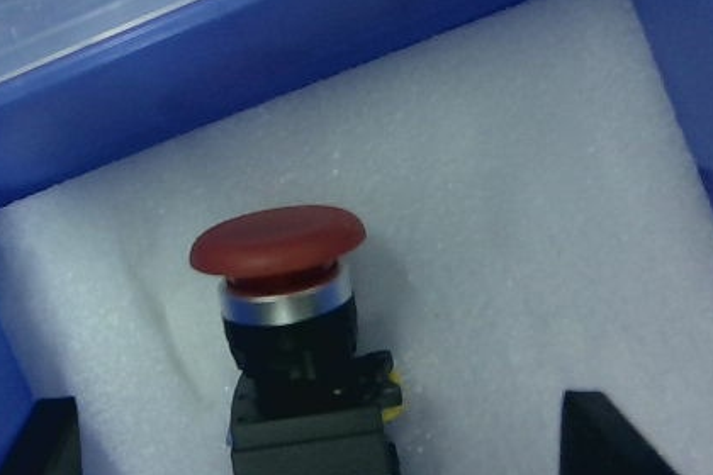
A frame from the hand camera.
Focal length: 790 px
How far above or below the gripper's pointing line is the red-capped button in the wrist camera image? up by 35 mm
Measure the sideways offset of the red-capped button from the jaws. left by 7 mm
